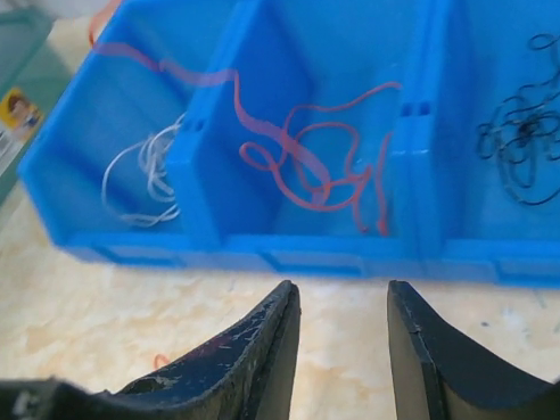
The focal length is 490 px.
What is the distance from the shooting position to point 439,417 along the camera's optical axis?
0.063m

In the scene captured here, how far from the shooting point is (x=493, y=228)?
1.063ft

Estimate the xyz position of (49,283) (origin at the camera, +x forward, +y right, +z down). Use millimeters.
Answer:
(495, -212, 70)

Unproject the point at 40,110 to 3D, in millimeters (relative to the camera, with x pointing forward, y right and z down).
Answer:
(618, -273, -114)

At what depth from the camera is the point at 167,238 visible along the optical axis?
1.240 feet

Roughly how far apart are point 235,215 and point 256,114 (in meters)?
0.085

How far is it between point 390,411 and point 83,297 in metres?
0.298

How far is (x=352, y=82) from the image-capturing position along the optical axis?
461 mm

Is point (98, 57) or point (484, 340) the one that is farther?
point (98, 57)

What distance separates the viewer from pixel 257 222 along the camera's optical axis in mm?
386

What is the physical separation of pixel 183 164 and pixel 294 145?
137 mm

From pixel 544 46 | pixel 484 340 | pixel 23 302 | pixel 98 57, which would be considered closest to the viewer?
pixel 484 340

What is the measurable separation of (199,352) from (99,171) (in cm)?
39.3

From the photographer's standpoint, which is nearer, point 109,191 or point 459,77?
point 459,77

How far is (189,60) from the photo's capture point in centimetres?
52.0

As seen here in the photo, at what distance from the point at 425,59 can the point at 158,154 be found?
29.2 centimetres

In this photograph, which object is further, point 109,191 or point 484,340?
point 109,191

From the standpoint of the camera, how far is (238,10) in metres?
0.398

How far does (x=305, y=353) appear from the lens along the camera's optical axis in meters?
0.342

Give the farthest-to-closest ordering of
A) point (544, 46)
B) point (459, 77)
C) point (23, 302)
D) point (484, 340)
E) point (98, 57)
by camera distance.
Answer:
1. point (23, 302)
2. point (98, 57)
3. point (544, 46)
4. point (459, 77)
5. point (484, 340)

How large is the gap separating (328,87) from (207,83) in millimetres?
146

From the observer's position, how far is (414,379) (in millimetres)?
86

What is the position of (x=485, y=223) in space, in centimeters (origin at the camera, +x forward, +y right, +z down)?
(32.8, 14.4, 0.9)
